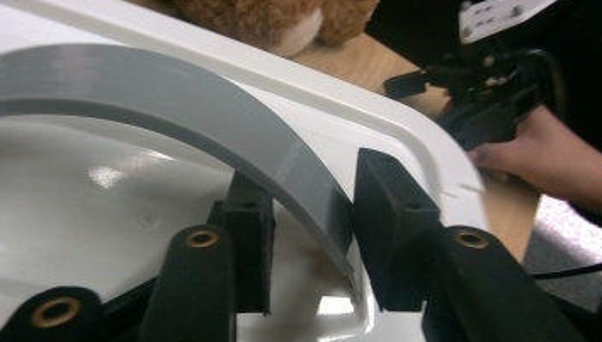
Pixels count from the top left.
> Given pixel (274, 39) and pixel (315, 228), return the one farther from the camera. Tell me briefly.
Comparing pixel (274, 39) with pixel (315, 228), the object at greater depth is pixel (274, 39).
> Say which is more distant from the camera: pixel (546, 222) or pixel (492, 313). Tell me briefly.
Comparing how far pixel (546, 222) and pixel (492, 313) are from the camera, the farther is pixel (546, 222).
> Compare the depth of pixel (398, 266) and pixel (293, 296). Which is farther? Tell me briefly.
Looking at pixel (398, 266) and pixel (293, 296), the one further back is pixel (293, 296).
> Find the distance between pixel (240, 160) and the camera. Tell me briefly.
In this image, the depth of pixel (240, 160) is roughly 8.0 cm.
